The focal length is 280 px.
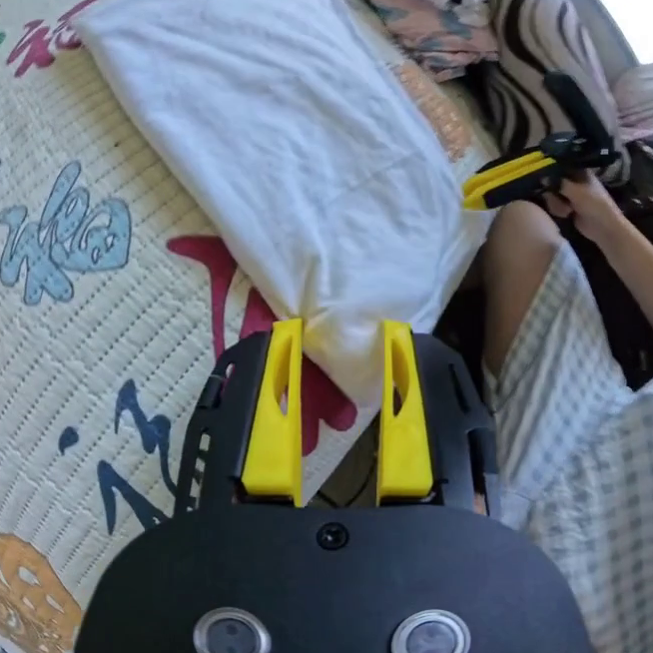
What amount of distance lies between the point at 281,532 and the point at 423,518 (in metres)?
0.03

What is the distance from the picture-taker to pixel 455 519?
0.05 m

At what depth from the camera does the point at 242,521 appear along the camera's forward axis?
49mm

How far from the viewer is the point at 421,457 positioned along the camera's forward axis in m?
0.07

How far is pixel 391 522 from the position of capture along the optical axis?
0.05 metres

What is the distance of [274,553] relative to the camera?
0.04 m

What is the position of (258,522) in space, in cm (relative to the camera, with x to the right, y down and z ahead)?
(-1.5, 4.0, 4.9)

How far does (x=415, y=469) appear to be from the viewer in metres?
0.06

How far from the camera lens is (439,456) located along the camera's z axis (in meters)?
0.07

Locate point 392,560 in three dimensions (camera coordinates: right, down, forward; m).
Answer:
(0.012, 0.044, 0.041)

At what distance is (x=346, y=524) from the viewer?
0.05m

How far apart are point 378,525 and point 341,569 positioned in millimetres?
12

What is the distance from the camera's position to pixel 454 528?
0.148 feet

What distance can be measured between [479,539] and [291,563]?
0.124 ft

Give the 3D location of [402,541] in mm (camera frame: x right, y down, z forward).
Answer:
(14, 42, 44)
